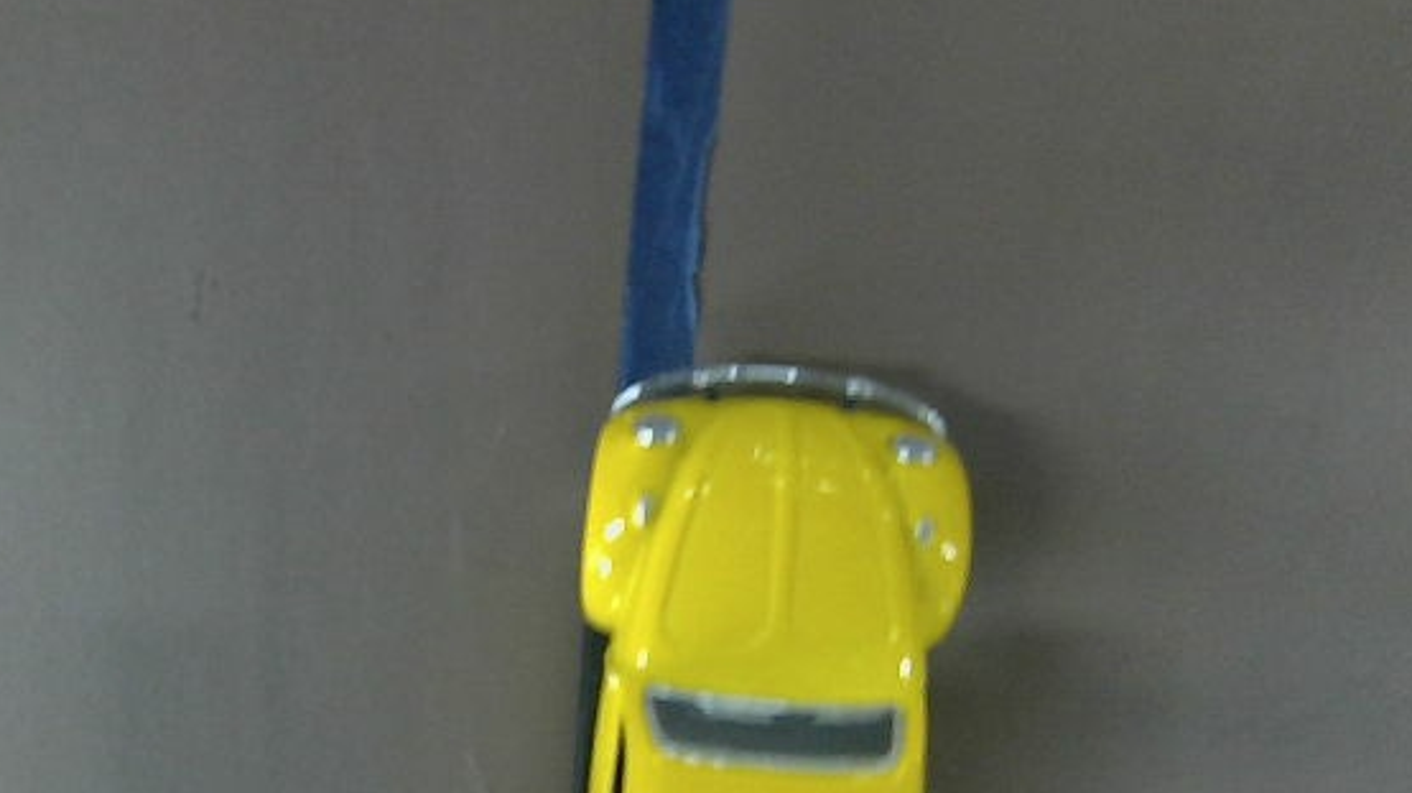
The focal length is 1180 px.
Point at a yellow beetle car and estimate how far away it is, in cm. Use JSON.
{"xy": [778, 508], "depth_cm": 14.0}
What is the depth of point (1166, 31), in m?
0.149
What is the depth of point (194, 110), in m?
0.152
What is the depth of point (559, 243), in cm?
15.5
